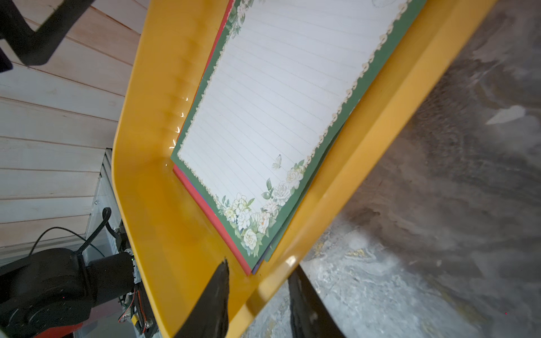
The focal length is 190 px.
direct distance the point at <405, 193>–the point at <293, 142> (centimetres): 7.6
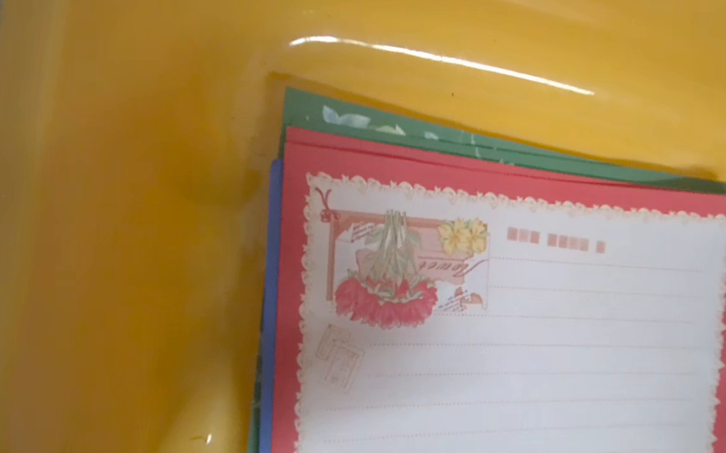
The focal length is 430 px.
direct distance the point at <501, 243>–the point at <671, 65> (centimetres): 7.7
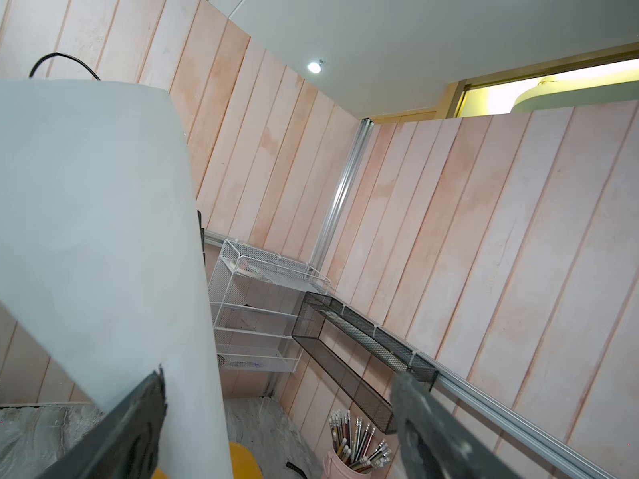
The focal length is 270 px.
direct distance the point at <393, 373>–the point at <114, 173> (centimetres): 72.8
